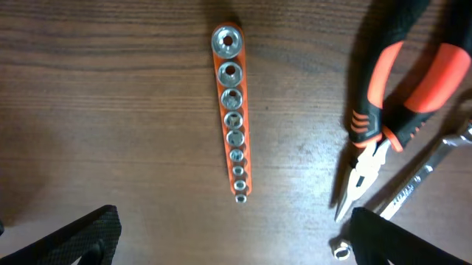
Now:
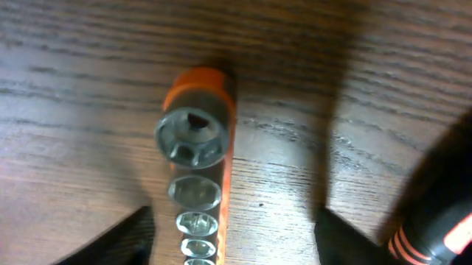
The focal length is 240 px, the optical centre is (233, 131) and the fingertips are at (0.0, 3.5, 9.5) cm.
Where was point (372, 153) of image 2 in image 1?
[321, 60]
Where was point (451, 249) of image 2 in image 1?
[375, 105]
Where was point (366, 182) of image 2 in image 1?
[324, 81]
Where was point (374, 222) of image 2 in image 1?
[339, 113]
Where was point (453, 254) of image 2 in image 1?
[377, 108]
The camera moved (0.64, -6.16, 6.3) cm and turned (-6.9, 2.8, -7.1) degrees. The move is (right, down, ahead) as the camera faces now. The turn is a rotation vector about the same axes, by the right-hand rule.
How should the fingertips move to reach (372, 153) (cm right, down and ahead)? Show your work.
In image 1: (321, 60)
Lens distortion: small
Corrected for the turn = (321, 60) rotated by (6.9, -2.8, 7.1) degrees = (321, 40)
Parallax in y = 40 - 153 = -113 px
Pixels from centre = 40 - 131 = -91 px
Depth = (focal length · move down - pixels from centre · move ahead) / parallax = (240 · (-6.16) - (-91) · 6.3) / (-113) = (-1478.4 - (-573.3)) / (-113) = -905.1 / (-113) = 8.0 cm
Right of the camera = (x - centre x) · depth / focal length = (372 - 233) · 8.0 / 240 = 4.6 cm
Down from the camera = (y - centre y) · depth / focal length = (153 - 131) · 8.0 / 240 = 0.7 cm
Offset = (right, down, depth) - fingertips = (4.6, 0.7, 8.0) - (0.0, 3.5, 9.5) = (4.6, -2.8, -1.5) cm
Between the fingers? no
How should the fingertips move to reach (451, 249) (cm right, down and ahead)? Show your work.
In image 1: (375, 105)
Lens distortion: small
Corrected for the turn = (375, 105) rotated by (6.9, -2.8, 7.1) degrees = (366, 93)
Parallax in y = 93 - 249 = -156 px
Pixels from centre = 93 - 131 = -38 px
Depth = (focal length · move down - pixels from centre · move ahead) / parallax = (240 · (-6.16) - (-38) · 6.3) / (-156) = (-1478.4 - (-239.4)) / (-156) = -1239 / (-156) = 7.9 cm
Right of the camera = (x - centre x) · depth / focal length = (451 - 233) · 7.9 / 240 = 7.2 cm
Down from the camera = (y - centre y) · depth / focal length = (249 - 131) · 7.9 / 240 = 3.9 cm
Offset = (right, down, depth) - fingertips = (7.2, 3.9, 7.9) - (0.0, 3.5, 9.5) = (7.2, 0.4, -1.6) cm
Between the fingers? no
